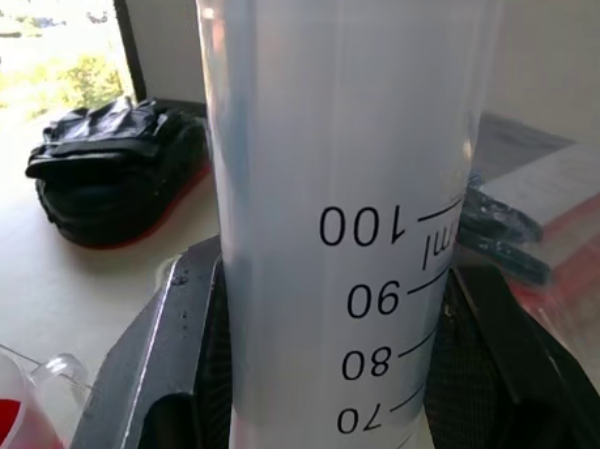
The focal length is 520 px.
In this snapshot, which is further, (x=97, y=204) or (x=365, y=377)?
(x=97, y=204)

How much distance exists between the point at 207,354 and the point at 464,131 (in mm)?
43

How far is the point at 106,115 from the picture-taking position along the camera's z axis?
572 millimetres

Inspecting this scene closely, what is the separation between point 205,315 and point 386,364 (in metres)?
0.03

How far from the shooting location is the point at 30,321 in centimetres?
40.8

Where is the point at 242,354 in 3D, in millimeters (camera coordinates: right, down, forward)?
(-9, 20, 78)

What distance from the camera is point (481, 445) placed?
0.07 m

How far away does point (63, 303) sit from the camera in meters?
0.42

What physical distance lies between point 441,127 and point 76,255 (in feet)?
1.54

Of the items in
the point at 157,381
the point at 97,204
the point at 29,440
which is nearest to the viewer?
the point at 157,381

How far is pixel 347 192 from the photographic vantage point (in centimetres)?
6.2

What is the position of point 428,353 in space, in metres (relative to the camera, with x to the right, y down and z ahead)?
(0.019, 0.019, 0.078)

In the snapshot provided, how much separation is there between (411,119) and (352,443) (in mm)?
52

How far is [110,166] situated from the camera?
1.581 feet

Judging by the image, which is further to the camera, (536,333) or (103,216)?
(103,216)

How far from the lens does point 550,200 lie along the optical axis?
38.3 centimetres

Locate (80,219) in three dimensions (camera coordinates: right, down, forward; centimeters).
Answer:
(-20.4, -0.4, 46.7)

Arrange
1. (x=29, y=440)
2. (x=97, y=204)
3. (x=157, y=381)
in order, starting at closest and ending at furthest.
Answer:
(x=157, y=381), (x=29, y=440), (x=97, y=204)

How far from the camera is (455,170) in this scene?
0.07m

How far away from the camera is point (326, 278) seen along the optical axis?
66 millimetres

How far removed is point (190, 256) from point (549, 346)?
0.05m

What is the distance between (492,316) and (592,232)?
14.56 inches
